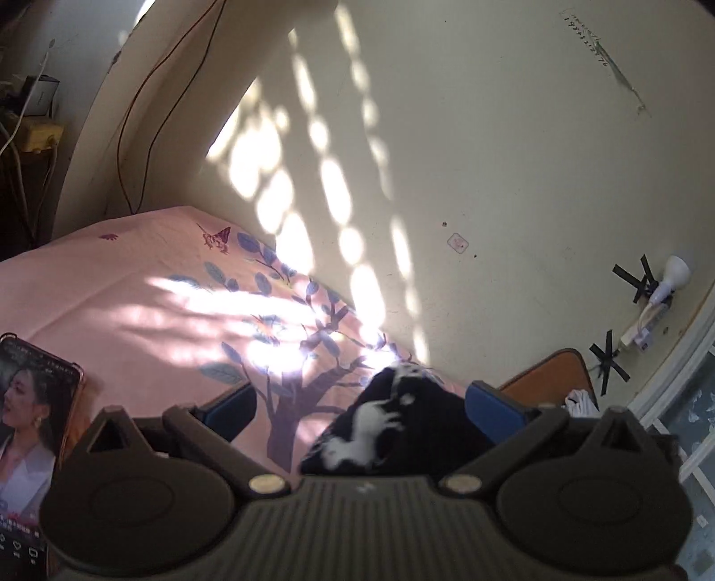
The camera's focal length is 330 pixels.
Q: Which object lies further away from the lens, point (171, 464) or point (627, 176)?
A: point (627, 176)
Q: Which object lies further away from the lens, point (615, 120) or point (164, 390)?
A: point (615, 120)
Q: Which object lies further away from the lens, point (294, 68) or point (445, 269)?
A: point (445, 269)
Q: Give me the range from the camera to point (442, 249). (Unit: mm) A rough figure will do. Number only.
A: 549
